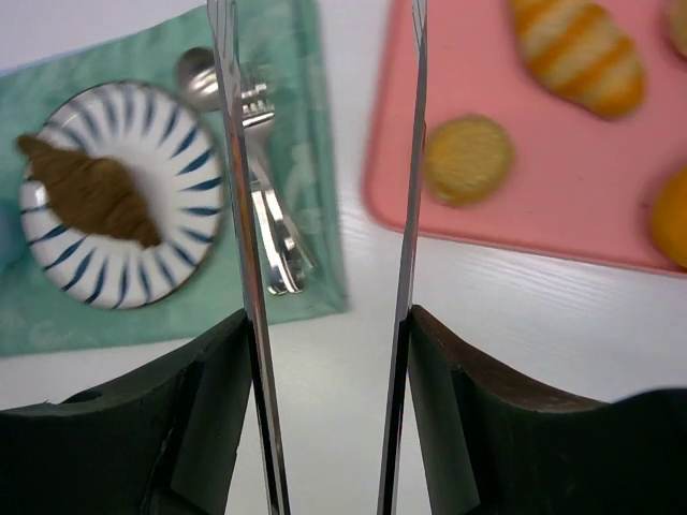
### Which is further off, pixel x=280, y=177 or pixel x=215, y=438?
Pixel x=280, y=177.

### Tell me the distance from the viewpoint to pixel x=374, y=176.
34.2 centimeters.

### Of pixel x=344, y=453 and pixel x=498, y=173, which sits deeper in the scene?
Pixel x=344, y=453.

